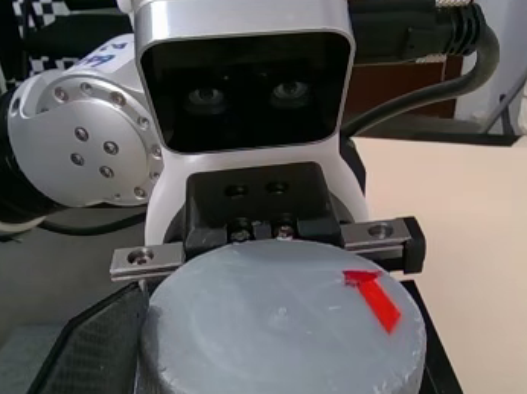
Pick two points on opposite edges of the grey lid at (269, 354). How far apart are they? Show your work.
Actual size: about 4.3 cm
Endpoints: (142, 354), (424, 354)
Apparent size = 424 - 142 = 282 px
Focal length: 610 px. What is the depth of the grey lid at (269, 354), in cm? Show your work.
Distance = focal length * actual size / apparent size = 610 * 4.3 / 282 = 9.3 cm
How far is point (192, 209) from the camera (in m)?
0.142
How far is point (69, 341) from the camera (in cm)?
7.1
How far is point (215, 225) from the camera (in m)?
0.137
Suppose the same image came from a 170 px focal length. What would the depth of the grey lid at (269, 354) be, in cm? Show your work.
Distance = focal length * actual size / apparent size = 170 * 4.3 / 282 = 2.6 cm
